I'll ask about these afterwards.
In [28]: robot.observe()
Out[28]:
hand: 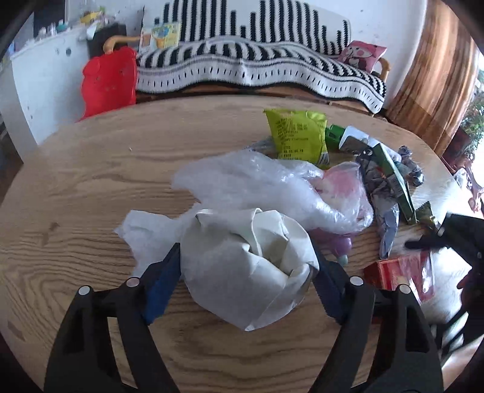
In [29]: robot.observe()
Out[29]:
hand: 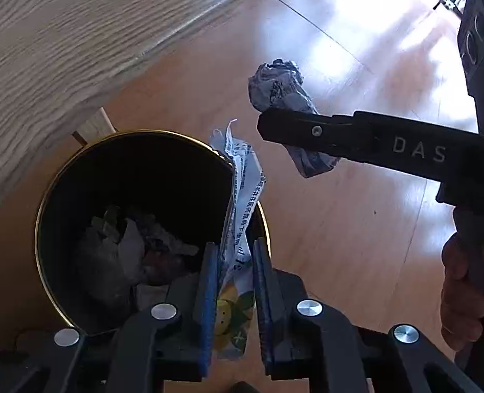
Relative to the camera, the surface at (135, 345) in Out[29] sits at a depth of 6.3 centimetres.
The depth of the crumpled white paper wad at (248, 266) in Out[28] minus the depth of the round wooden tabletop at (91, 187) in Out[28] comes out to -9.7 centimetres.
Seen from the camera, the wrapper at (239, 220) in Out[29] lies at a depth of 12.4 centimetres.
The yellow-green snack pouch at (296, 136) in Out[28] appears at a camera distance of 17.6 centimetres.
